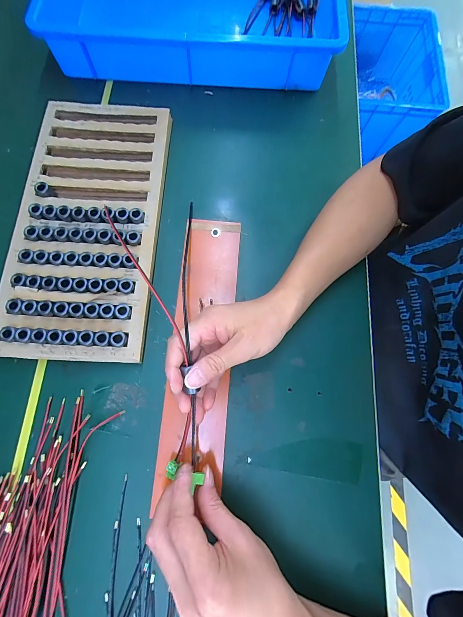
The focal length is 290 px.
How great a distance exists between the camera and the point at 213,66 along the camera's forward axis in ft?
1.321

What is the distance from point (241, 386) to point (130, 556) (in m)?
0.204

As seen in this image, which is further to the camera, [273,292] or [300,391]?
[300,391]

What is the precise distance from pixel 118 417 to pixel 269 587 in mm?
208

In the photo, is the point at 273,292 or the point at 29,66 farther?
the point at 29,66

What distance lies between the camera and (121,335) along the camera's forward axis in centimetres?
32.8

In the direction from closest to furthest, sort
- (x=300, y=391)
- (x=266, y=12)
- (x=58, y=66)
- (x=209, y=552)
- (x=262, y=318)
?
(x=209, y=552), (x=262, y=318), (x=300, y=391), (x=58, y=66), (x=266, y=12)

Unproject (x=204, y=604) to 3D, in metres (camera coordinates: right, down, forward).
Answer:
(-0.019, 0.203, 0.208)

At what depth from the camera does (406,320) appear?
0.369 meters

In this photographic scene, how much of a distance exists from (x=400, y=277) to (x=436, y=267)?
0.048m

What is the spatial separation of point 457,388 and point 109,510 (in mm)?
367

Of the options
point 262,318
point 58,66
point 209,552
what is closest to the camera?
point 209,552

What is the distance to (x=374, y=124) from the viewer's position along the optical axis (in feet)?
2.870

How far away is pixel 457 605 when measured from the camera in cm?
29.6

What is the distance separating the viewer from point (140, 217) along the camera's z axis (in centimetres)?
36.3

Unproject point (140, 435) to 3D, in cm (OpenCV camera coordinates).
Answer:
(-10.4, 14.5, 33.7)

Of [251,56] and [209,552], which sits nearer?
[209,552]

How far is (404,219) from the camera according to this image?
0.351m

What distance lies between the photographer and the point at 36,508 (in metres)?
0.300

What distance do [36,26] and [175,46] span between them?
0.577ft

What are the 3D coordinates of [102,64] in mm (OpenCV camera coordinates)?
(-184, -349, 404)

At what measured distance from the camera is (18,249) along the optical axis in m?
0.345

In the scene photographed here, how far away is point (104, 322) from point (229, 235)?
19.1 cm
